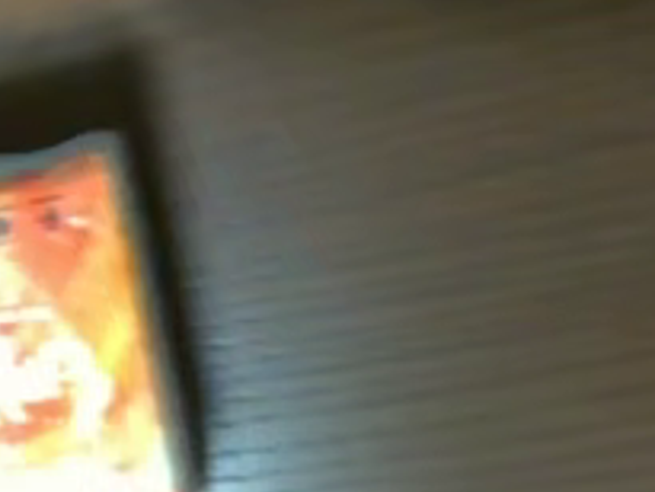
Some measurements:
Query: How far is point 583,103 from where the picture was taken?
Result: 18.5 cm
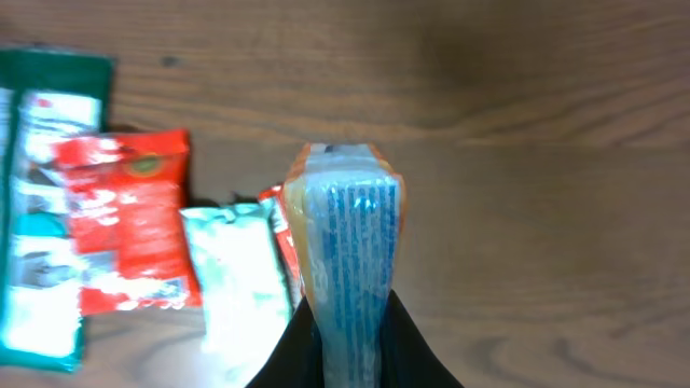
Query: How far is point 237,366 from where the picture was taken?
Result: 33.2 cm
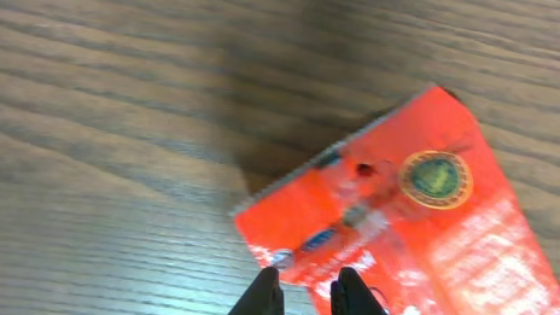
Query: How far is point 531,17 from where the picture was taken?
Result: 18.6 cm
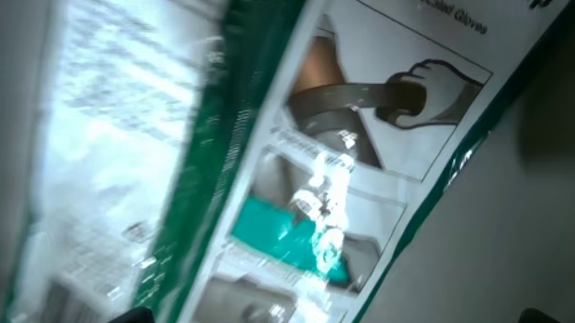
Query: How far is point 174,1 from where the picture was taken?
Result: 12.0 cm
